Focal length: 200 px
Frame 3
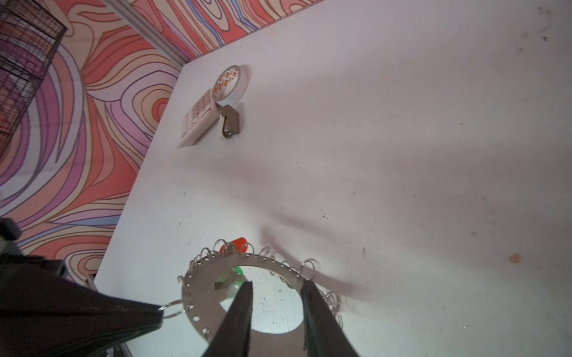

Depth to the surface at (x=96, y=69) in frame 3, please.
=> 57.4 centimetres
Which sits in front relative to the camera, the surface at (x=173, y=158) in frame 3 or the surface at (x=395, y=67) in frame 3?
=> The surface at (x=395, y=67) in frame 3
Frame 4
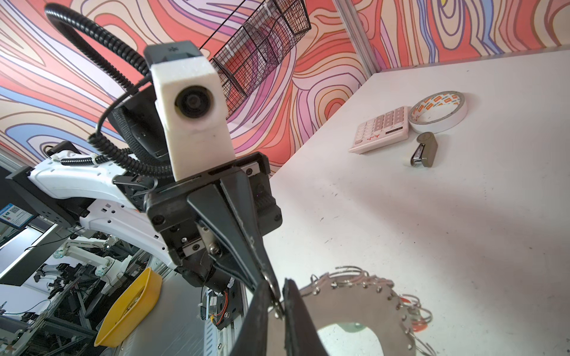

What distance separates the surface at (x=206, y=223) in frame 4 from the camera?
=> 12.6 centimetres
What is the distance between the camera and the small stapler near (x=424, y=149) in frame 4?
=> 35.2 centimetres
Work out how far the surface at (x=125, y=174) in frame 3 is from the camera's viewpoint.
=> 65.1 centimetres
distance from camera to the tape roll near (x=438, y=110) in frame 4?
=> 39.4 centimetres
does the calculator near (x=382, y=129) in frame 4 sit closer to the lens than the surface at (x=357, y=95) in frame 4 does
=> Yes
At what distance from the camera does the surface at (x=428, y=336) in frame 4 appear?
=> 22.4 centimetres
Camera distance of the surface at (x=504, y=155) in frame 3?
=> 17.8 centimetres
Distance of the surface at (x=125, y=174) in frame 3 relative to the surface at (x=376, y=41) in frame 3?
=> 74.8 centimetres
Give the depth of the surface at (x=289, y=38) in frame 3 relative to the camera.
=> 41.4 centimetres
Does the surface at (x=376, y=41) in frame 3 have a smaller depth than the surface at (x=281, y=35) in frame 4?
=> Yes
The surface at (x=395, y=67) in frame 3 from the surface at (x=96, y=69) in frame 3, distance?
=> 75.5 centimetres
